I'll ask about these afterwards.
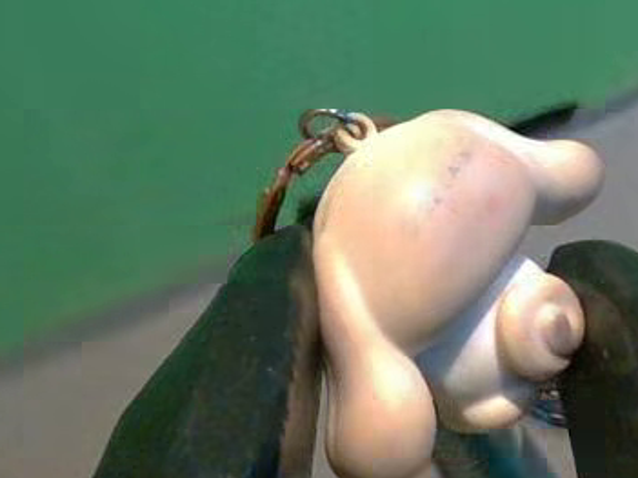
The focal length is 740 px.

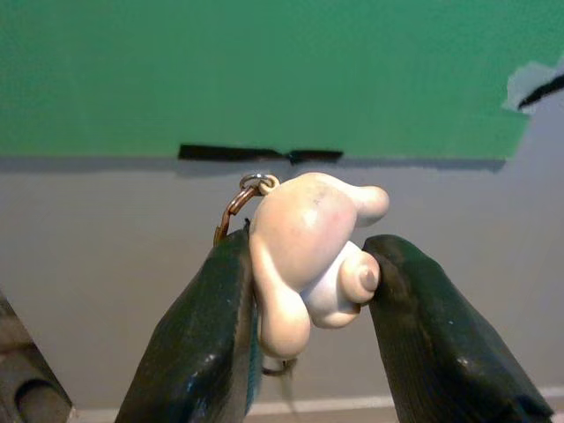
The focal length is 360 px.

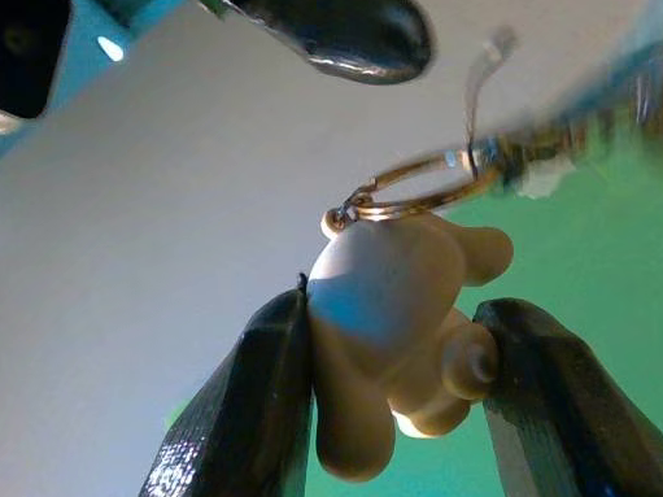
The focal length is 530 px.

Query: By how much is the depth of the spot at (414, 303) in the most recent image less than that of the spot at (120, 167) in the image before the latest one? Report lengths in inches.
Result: 10.7 inches
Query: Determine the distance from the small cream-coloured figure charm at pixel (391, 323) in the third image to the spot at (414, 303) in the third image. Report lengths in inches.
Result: Roughly 0.2 inches
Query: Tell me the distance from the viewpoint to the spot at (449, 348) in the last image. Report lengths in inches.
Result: Roughly 3.4 inches
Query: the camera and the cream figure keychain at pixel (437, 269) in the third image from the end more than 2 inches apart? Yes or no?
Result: Yes
